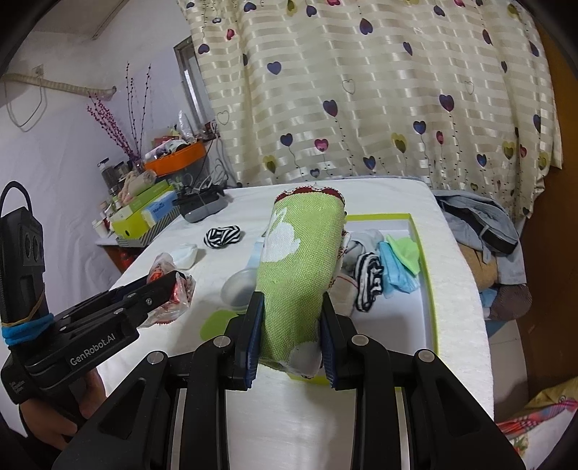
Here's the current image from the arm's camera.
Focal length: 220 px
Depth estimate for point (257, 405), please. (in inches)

The camera is separated from point (257, 405) by 7.6 in.

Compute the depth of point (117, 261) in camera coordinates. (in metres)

The distance between the lens and point (117, 261) is 1.040 m.

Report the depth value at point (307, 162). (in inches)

The distance between the lens and point (307, 162) is 30.0 in.

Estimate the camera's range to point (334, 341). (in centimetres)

The distance between the lens and point (334, 341) is 8.0 cm.

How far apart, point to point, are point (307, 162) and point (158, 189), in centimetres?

The segment joining point (307, 162) and point (158, 189) has a length of 57.3 cm.

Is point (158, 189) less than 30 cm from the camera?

no

